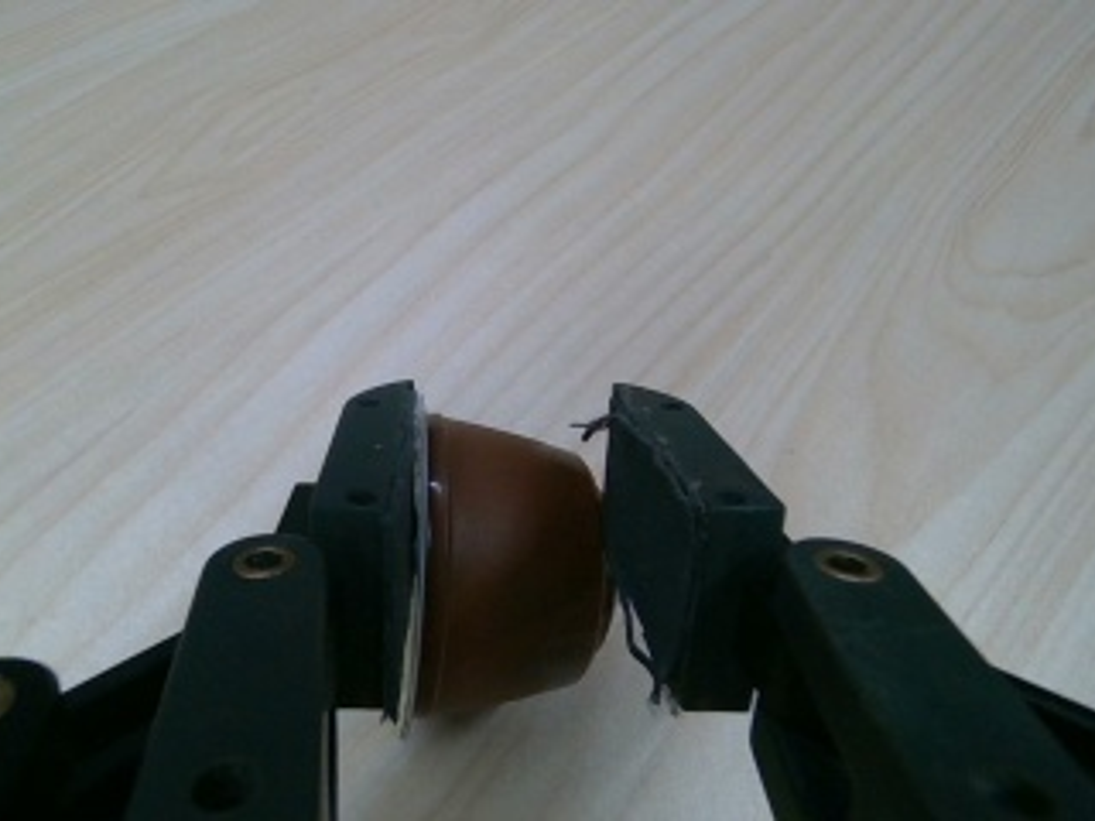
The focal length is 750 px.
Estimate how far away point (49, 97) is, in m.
0.223
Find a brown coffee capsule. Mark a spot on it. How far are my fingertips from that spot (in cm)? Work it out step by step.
Where the fingertips would meet: at (515, 460), depth ≈ 11.4 cm
Brown coffee capsule: at (518, 590), depth ≈ 9.5 cm
Forward = object depth - fingertip depth = 9.5 - 11.4 = -1.9 cm
Right of the fingertips ≈ -0.1 cm
Down from the fingertips ≈ 1.6 cm
Distance = sqrt(forward^2 + right^2 + down^2) = sqrt((-1.9)^2 + (-0.1)^2 + 1.6^2) = 2.5 cm
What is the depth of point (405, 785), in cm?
12.8
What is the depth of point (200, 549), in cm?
15.0
